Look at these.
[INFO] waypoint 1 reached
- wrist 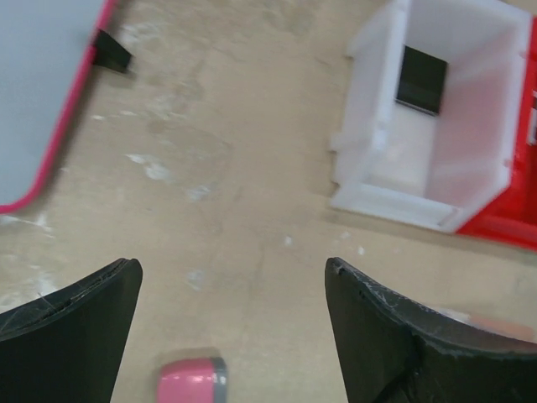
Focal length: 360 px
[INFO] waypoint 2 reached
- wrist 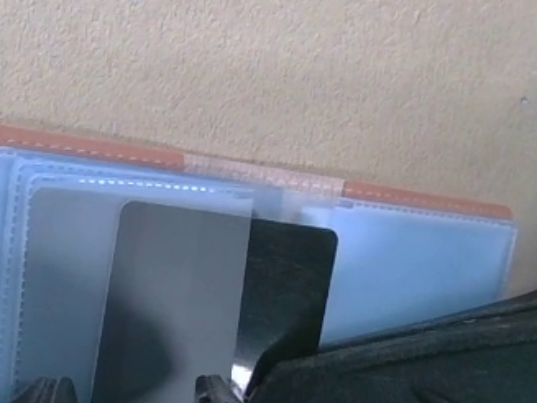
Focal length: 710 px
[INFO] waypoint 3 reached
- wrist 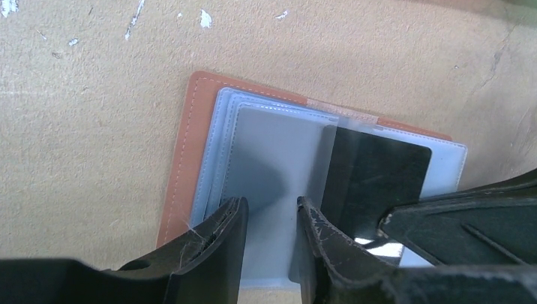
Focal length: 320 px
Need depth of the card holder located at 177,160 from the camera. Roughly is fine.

about 151 millimeters

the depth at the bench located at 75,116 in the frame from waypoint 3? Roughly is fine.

about 136 millimeters

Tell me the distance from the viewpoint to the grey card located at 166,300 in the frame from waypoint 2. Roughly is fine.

about 156 millimeters

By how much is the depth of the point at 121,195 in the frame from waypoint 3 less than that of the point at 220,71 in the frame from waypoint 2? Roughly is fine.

22 millimeters

